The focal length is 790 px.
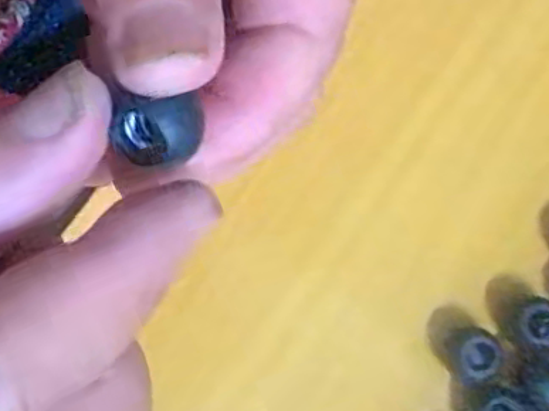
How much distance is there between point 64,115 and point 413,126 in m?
0.166

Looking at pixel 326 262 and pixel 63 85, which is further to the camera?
pixel 326 262

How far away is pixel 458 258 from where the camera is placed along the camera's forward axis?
0.252 meters

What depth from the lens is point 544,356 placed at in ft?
0.780

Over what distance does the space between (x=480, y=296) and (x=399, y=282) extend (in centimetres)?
2.4

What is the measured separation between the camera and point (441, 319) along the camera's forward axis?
0.244 m

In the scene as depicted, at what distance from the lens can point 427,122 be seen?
0.853 ft

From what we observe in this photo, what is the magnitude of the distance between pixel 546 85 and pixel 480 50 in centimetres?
2.3

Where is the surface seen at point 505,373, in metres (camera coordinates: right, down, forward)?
(0.063, 0.046, 0.235)

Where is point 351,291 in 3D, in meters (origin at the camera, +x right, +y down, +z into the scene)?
(0.022, 0.025, 0.245)

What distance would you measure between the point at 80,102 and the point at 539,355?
0.172 meters

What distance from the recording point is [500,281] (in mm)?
249

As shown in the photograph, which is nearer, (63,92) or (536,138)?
(63,92)

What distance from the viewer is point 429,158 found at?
0.259 metres

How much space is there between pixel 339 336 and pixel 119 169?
0.440 ft

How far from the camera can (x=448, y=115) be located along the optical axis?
0.262 m

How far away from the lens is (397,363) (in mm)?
241

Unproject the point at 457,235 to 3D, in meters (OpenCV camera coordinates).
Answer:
(0.056, 0.009, 0.254)

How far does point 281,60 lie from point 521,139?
14.3 cm

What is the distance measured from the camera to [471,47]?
26.7 centimetres
